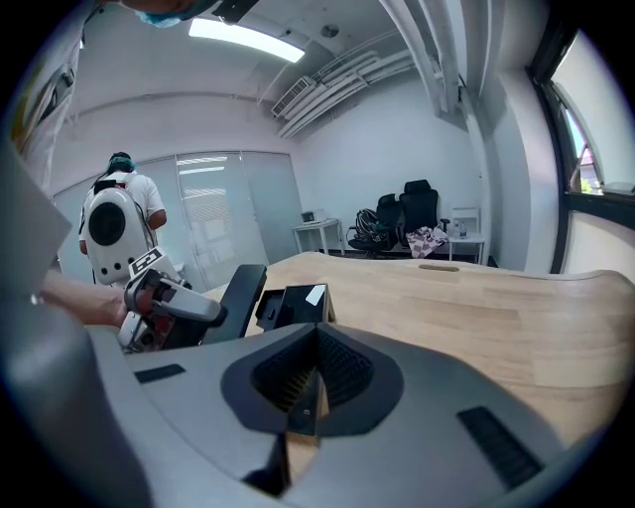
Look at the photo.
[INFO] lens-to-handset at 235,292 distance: 18 centimetres
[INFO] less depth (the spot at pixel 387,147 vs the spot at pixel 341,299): the spot at pixel 341,299
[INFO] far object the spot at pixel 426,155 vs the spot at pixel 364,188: the spot at pixel 364,188
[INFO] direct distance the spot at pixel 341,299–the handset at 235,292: 24 centimetres
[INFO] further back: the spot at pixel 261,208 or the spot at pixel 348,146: the spot at pixel 261,208
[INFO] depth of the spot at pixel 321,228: 257 centimetres
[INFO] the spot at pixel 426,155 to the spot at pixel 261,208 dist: 280 centimetres
